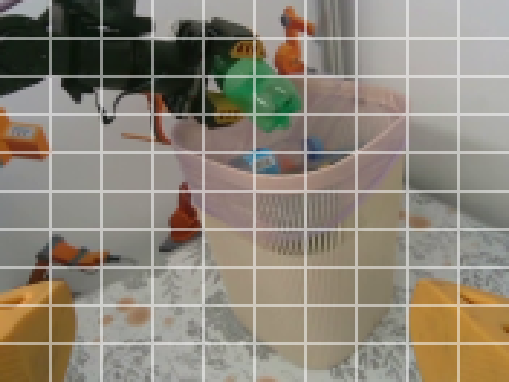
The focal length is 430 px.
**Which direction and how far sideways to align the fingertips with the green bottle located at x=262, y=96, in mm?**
Right: 23 millimetres

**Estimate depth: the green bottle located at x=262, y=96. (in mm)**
444 millimetres

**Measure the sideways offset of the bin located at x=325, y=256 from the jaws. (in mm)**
Right: 87 millimetres

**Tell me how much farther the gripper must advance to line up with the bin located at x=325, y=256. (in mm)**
270 millimetres

